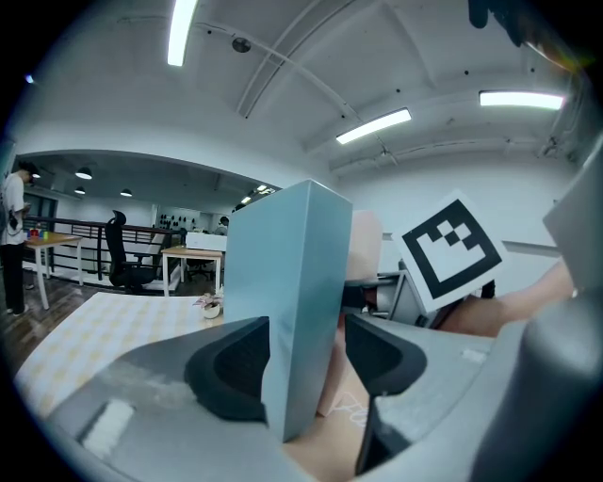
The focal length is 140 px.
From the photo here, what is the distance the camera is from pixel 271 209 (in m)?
0.124

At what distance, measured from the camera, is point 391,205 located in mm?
2630

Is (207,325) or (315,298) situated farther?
(207,325)

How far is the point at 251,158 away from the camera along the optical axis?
91.11 inches

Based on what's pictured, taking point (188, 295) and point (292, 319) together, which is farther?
point (188, 295)

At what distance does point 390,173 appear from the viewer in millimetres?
2631

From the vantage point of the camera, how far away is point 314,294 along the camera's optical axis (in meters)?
0.099

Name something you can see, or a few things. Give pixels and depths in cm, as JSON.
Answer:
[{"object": "blue slab", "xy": [282, 310], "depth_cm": 10.1}]

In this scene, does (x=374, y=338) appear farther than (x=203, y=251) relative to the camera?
No

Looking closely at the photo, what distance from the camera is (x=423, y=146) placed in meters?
1.759

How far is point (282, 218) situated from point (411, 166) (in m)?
3.451

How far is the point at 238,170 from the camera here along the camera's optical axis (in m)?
2.217

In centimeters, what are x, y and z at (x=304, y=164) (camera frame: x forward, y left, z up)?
(304.5, 2.7, 189.1)

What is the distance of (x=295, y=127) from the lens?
2475 mm

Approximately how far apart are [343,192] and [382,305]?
3.886 meters

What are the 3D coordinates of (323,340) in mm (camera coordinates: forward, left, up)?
(111, -15, -83)

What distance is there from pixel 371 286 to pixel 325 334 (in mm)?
58

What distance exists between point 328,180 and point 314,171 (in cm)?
49.5
